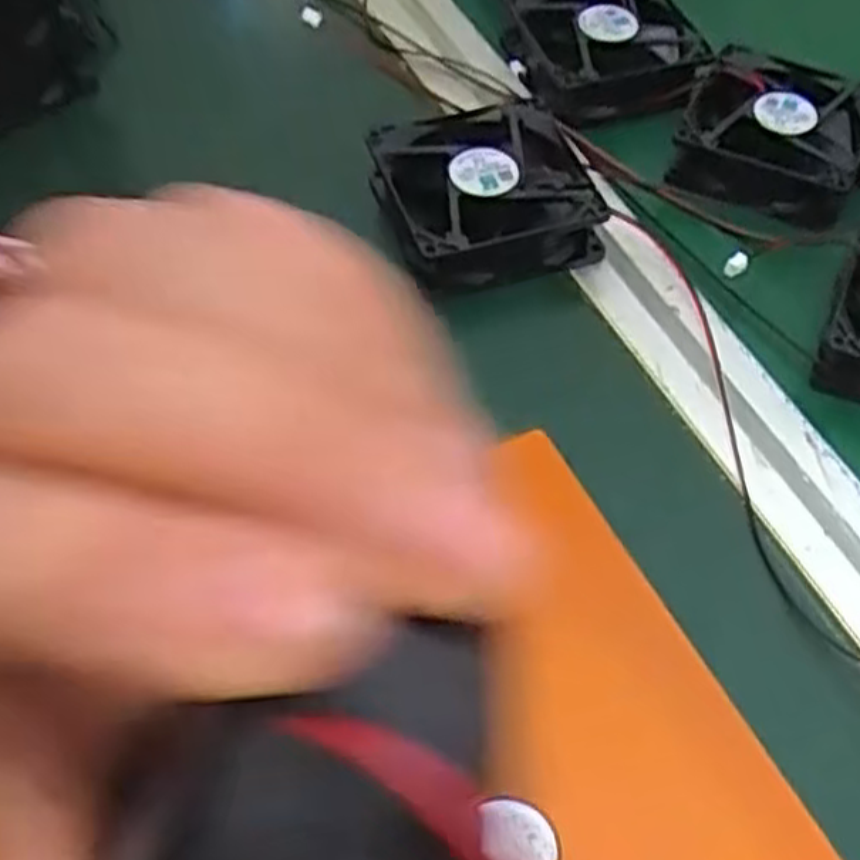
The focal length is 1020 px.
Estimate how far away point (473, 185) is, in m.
0.411
